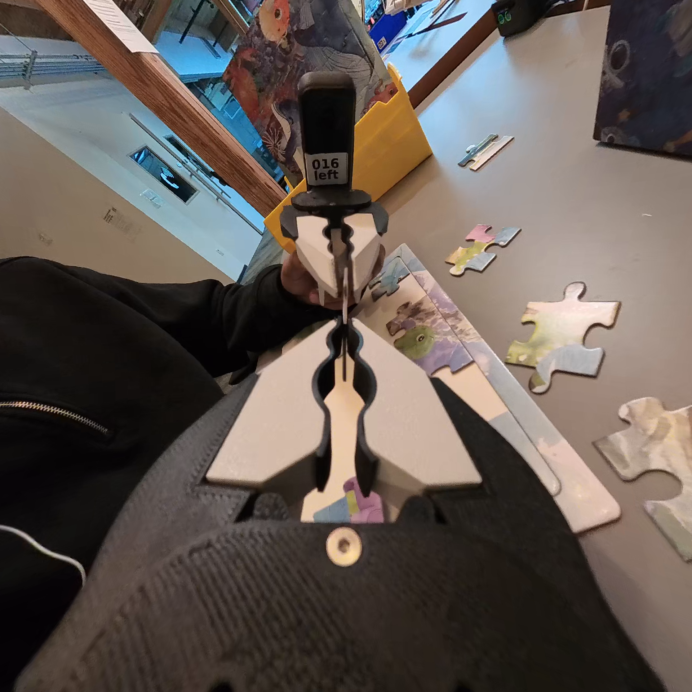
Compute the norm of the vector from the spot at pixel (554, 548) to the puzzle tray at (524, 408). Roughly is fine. About 12 cm
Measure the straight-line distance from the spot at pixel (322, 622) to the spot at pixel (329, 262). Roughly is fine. About 17 cm
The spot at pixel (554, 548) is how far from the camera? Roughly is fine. About 5 cm
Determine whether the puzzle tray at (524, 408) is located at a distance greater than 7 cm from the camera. Yes
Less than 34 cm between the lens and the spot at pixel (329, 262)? Yes
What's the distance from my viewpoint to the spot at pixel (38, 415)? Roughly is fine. About 26 cm
